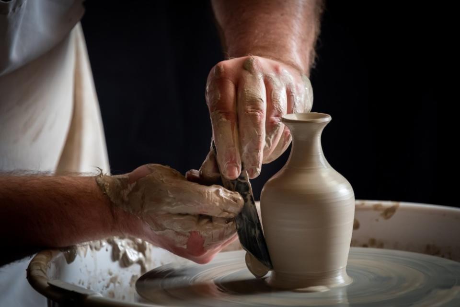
Input: Work out how far the metal rib tool is from the camera's viewpoint.
[A] 0.422 m
[B] 0.598 m
[C] 1.203 m
[D] 0.848 m
Output: D
Input: Depth of the ceramic vase from the viewer?
[A] 0.547 m
[B] 1.199 m
[C] 1.775 m
[D] 0.810 m
Output: D
Input: please estimate depth for the point at <385, 226>
[A] 4.124 m
[B] 1.041 m
[C] 1.647 m
[D] 2.606 m
Output: B
Input: How far is the point at <408, 231> to the ceramic vase near <308, 212>?
[A] 0.257 m
[B] 0.480 m
Output: A
Input: How much distance separates the camera from the point at <408, 231>?
[A] 0.502 m
[B] 0.719 m
[C] 1.029 m
[D] 0.351 m
Output: C
